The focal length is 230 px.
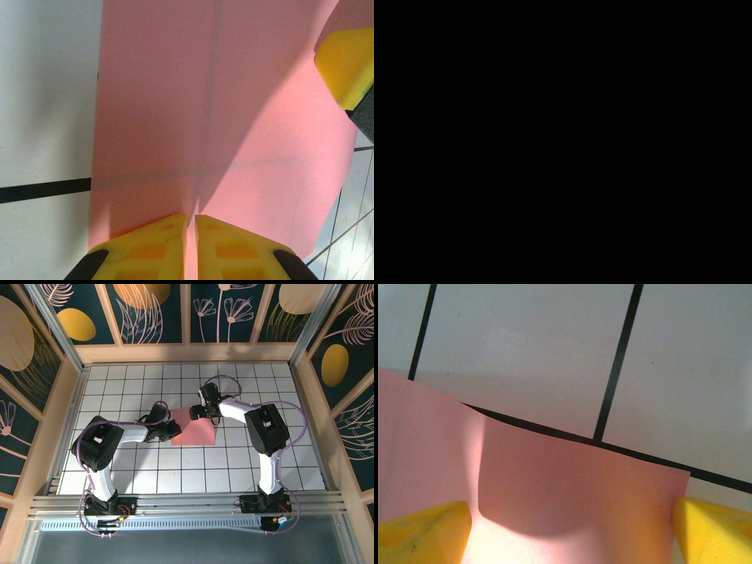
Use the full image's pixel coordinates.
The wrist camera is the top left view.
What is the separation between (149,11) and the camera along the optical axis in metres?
0.069

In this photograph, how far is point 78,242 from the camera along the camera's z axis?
68 mm

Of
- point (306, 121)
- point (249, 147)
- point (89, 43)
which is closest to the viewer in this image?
point (89, 43)

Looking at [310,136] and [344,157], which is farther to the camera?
[344,157]

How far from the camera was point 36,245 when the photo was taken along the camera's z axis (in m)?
0.061

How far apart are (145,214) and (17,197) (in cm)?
4.0

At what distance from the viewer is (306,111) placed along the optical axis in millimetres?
148

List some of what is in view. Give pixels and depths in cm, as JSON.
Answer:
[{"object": "sheet", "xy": [233, 117], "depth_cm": 10.2}]

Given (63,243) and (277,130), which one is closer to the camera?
(63,243)

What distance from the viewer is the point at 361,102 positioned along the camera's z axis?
88 mm

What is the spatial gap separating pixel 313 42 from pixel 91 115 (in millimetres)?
135

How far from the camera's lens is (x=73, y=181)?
0.209ft

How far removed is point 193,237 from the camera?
102mm

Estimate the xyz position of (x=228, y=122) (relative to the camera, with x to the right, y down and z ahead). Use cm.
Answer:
(1.8, -0.8, 10.1)

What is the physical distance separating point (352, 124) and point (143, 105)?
0.218m

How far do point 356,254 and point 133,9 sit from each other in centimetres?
42.6

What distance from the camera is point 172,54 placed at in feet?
0.250

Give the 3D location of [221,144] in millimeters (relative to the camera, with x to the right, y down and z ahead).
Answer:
(16, 1, 101)
